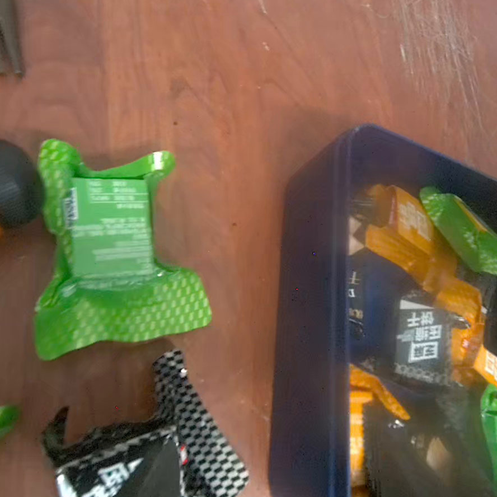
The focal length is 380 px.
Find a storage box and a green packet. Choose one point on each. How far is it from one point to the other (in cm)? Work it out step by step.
Storage box: at (312, 267), depth ≈ 19.9 cm
Green packet: at (114, 295), depth ≈ 17.6 cm
Difference in the image plane ≈ 9.5 cm
Depth difference = 19.9 − 17.6 = 2.3 cm
Straight-line distance = √(difference in the image plane² + depth difference²) = √(9.5² + 2.3²) = 9.8 cm
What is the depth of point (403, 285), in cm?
26.4
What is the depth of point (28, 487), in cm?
15.2
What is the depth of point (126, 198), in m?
0.191
